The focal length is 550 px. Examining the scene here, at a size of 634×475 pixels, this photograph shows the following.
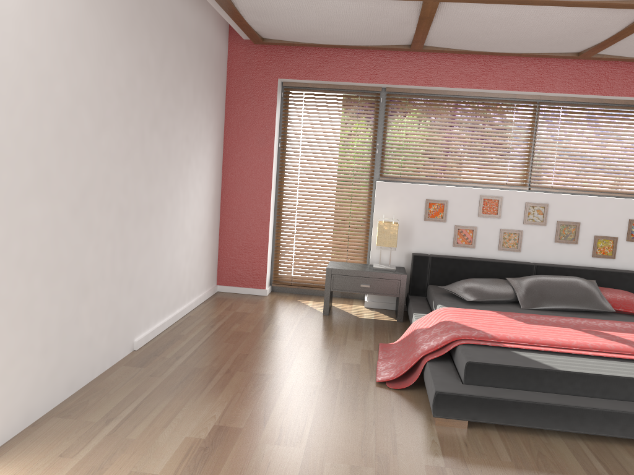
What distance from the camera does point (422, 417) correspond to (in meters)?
2.89

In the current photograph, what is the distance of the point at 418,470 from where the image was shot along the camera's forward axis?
2363mm

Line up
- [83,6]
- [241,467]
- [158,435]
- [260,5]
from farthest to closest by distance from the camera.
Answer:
[260,5], [83,6], [158,435], [241,467]

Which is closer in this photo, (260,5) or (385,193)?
(260,5)

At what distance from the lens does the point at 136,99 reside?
3353 millimetres

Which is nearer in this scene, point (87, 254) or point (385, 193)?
point (87, 254)

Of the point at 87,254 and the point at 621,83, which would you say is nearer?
the point at 87,254

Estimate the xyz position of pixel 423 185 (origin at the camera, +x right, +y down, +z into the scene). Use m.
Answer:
(0.98, -0.48, 5.07)

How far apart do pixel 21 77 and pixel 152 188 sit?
1.48m

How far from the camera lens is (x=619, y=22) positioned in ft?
12.0

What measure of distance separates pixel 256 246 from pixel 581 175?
10.5ft

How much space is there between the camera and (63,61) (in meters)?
2.56

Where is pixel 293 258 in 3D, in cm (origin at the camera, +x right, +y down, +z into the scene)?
(-24, 21, 561)

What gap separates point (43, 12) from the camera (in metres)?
2.38

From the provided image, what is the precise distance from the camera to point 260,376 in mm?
3300

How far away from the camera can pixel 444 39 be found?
4.36 meters

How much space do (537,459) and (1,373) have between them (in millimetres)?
2385

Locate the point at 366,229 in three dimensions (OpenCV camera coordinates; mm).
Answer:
(493, -83, 5430)

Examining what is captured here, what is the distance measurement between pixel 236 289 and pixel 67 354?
8.83 ft

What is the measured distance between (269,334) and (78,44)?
2376 millimetres

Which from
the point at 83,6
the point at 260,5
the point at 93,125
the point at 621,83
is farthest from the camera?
the point at 621,83

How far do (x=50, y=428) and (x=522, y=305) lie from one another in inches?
131

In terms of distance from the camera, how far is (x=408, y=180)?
5332 mm
